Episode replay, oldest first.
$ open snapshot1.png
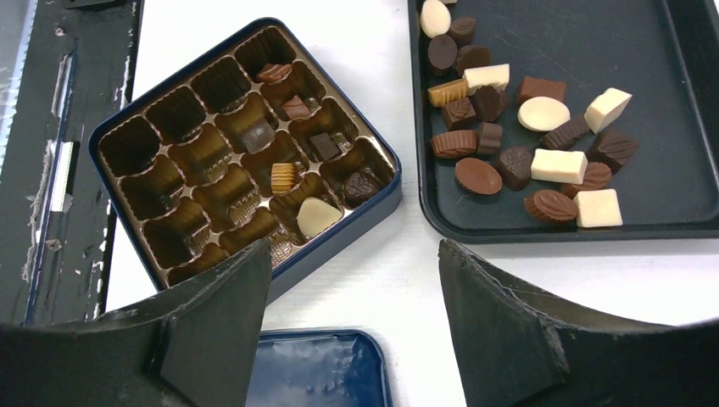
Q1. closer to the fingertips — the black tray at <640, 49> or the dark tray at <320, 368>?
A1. the dark tray

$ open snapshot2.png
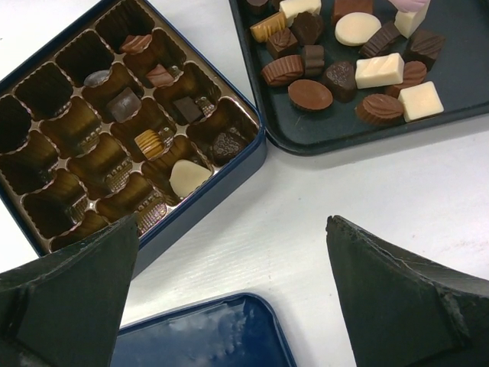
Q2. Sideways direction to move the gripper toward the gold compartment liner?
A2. left

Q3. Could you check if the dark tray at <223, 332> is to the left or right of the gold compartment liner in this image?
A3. right

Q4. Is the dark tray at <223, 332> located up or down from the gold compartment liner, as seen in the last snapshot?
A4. down

